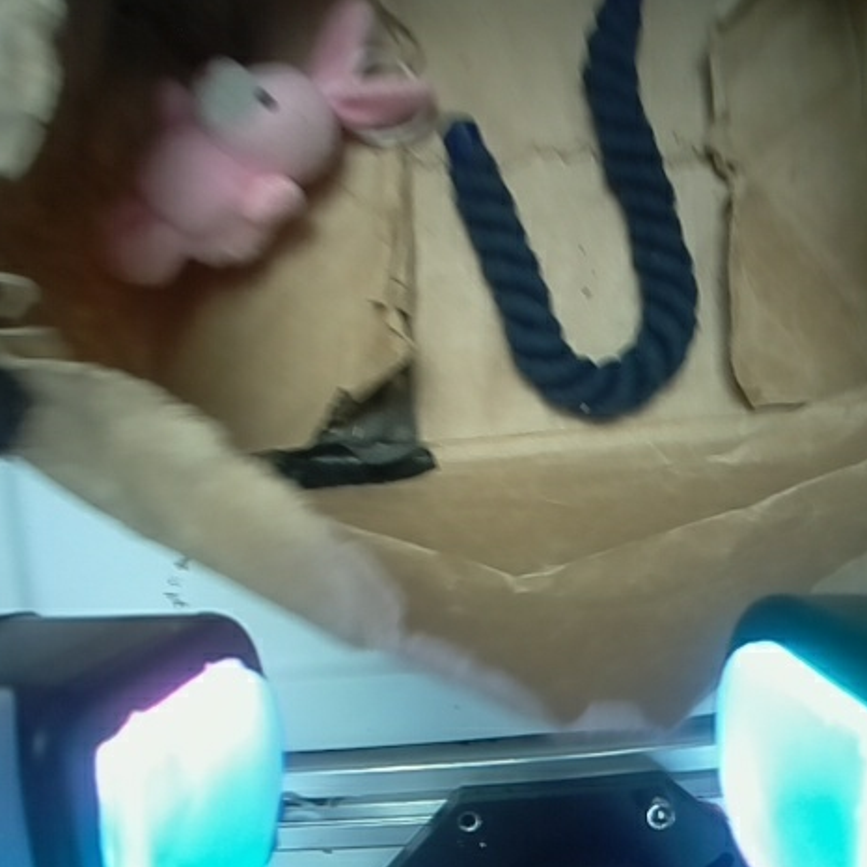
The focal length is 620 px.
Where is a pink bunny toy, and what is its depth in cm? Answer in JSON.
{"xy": [250, 135], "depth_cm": 16.8}
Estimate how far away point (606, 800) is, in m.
0.186
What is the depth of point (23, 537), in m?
0.205
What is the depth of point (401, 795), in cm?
20.1
